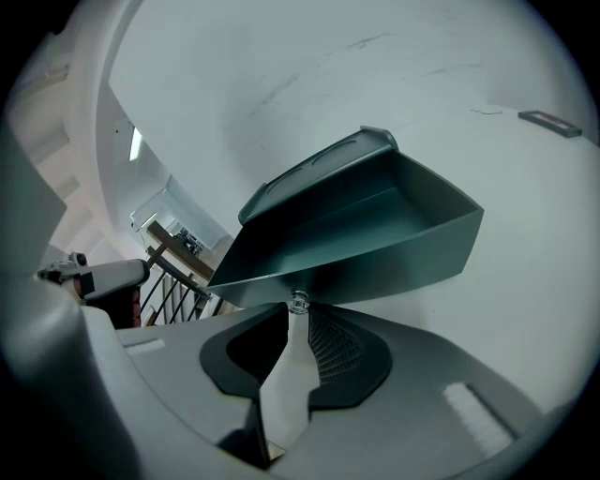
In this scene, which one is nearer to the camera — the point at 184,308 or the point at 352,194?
the point at 352,194

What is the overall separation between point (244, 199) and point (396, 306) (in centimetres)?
66.7

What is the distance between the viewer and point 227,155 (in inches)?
19.03

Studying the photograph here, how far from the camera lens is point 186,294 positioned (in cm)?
151.3

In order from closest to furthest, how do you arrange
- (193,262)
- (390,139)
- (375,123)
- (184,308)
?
1. (390,139)
2. (375,123)
3. (193,262)
4. (184,308)

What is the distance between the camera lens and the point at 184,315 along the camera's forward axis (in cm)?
192.1

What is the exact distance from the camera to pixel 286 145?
17.05 inches

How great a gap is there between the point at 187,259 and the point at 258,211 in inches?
72.96

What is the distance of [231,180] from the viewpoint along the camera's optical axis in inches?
22.18

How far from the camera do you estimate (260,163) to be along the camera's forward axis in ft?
1.62

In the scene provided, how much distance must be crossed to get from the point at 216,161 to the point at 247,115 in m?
0.24

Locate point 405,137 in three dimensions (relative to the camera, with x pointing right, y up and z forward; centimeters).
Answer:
(32.5, 31.1, 32.8)

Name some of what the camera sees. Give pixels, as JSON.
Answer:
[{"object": "small knob", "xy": [298, 301]}]

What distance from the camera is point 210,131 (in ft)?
1.37

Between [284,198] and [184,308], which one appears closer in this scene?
[284,198]

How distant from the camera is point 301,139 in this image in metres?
0.41

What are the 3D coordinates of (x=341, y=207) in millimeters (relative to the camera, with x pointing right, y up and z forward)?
(57, 41, 191)

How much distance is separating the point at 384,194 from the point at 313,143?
1.180ft
